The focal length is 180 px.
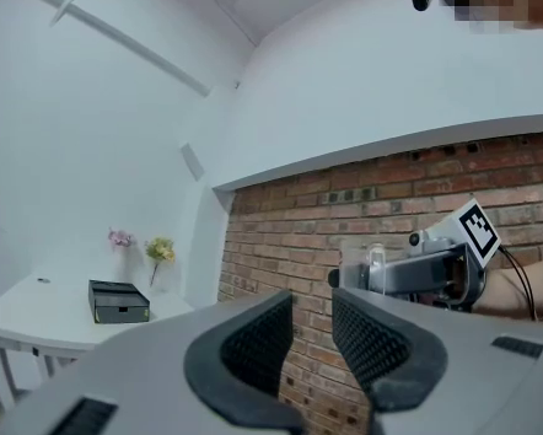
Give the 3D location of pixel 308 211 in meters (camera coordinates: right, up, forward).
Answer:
(0.152, 0.022, 0.749)

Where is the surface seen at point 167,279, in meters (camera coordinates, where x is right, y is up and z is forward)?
(-0.601, -0.354, 1.025)

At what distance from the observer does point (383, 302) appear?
79mm

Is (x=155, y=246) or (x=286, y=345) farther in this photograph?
(x=155, y=246)

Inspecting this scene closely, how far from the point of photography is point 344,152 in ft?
1.776

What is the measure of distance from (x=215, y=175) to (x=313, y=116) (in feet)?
2.281

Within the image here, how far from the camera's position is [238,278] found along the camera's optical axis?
38.90 inches

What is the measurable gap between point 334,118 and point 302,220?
421mm

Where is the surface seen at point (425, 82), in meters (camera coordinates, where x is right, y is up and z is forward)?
(0.449, 0.416, 0.354)

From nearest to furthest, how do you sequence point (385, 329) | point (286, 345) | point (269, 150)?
point (385, 329), point (286, 345), point (269, 150)

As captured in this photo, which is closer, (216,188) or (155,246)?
(155,246)

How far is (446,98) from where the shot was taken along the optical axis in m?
0.306

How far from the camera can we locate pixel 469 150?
0.340m

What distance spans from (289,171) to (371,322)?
2.360ft

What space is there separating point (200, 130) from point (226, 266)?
82.5cm

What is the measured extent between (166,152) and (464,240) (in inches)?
53.06

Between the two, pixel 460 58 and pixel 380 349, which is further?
pixel 460 58

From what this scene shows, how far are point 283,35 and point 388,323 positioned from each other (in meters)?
1.926

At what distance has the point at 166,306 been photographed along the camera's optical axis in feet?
2.920

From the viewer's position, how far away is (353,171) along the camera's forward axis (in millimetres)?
635

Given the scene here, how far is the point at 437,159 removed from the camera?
415mm

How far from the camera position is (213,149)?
114.0cm

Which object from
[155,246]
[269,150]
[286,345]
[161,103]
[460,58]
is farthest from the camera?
[161,103]
